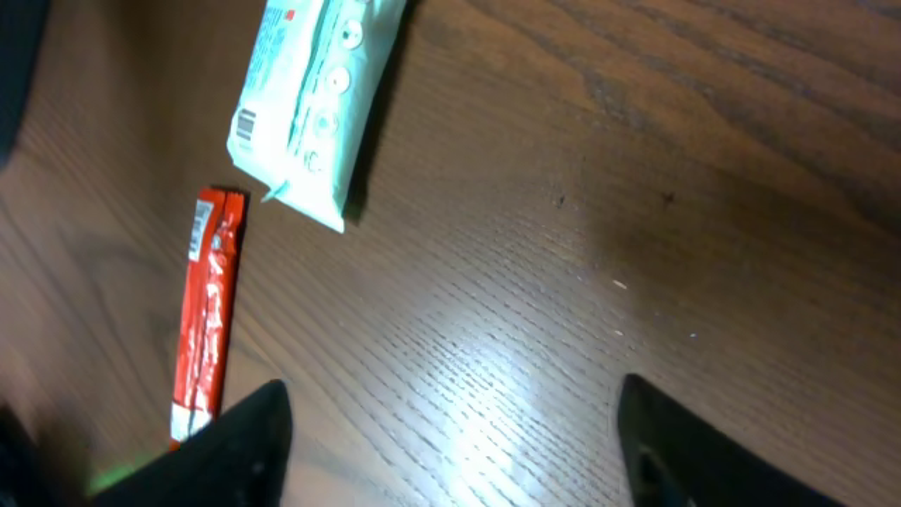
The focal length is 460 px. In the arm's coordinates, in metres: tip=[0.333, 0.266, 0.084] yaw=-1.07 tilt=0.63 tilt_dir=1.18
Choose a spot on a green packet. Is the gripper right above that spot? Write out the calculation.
Green packet: pixel (324, 44)
Going straight down, the gripper lands at: (546, 352)
Error right in the picture ≈ -0.092 m
Error up in the picture ≈ 0.130 m
Picture right, in the arm's axes = (cos(yaw), sin(yaw)) = (cos(-1.07), sin(-1.07)) = (0.480, -0.877)
Picture up, in the arm's axes = (-sin(yaw), cos(yaw)) = (0.877, 0.480)
Move = error right × picture right + error up × picture up = -0.092 × (0.480, -0.877) + 0.130 × (0.877, 0.480) = (0.070, 0.143) m
Goal = tip + move = (0.333, 0.266) + (0.070, 0.143) = (0.403, 0.409) m
Distance to move = √(0.070² + 0.143²) = 0.159 m
Lined up (within 0.02 m)? 0.159 ≥ 0.02, so no
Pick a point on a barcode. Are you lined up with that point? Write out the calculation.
Barcode: pixel (204, 206)
Going straight down, the gripper lands at: (546, 352)
Error right in the picture ≈ -0.186 m
Error up in the picture ≈ 0.066 m
Picture right, in the arm's axes = (cos(yaw), sin(yaw)) = (cos(-1.07), sin(-1.07)) = (0.480, -0.877)
Picture up, in the arm's axes = (-sin(yaw), cos(yaw)) = (0.877, 0.480)
Move = error right × picture right + error up × picture up = -0.186 × (0.480, -0.877) + 0.066 × (0.877, 0.480) = (-0.031, 0.195) m
Goal = tip + move = (0.333, 0.266) + (-0.031, 0.195) = (0.302, 0.461) m
Distance to move = √((-0.031)² + 0.195²) = 0.197 m
Lined up (within 0.02 m)? 0.197 ≥ 0.02, so no
